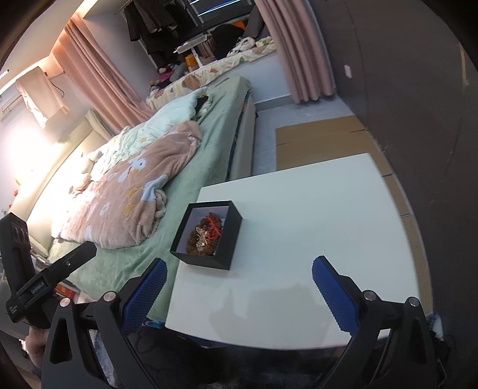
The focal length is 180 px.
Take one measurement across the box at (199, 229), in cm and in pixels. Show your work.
True span: about 12.1 cm
Edges: (179, 224), (237, 239)
Span in the image = sqrt((237 - 179)^2 + (239 - 224)^2) = 60 px
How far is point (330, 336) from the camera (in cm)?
18.2
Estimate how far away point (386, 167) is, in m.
0.75
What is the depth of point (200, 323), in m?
0.27
